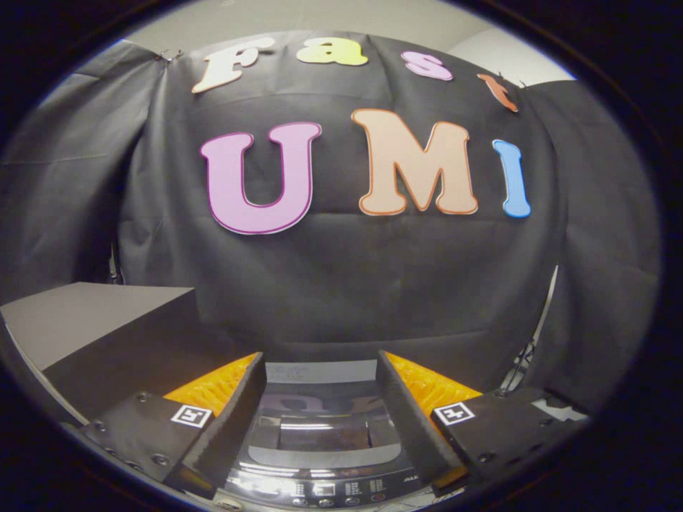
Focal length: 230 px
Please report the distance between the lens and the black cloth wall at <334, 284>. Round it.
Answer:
54 centimeters.
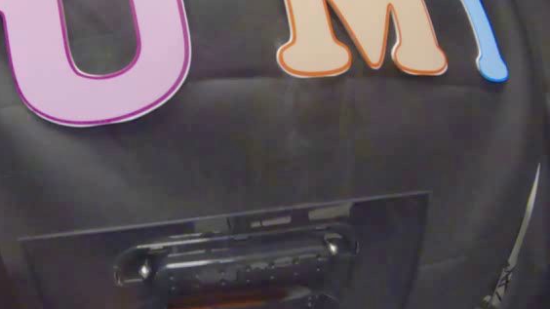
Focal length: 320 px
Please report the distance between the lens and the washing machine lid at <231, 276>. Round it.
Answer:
21 centimeters.
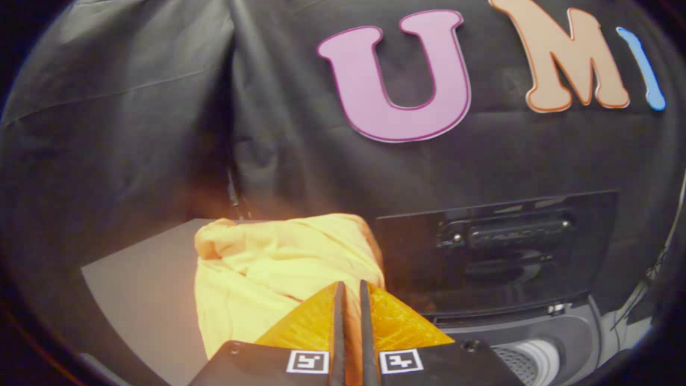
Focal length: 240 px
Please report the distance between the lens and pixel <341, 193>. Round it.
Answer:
57 centimeters.
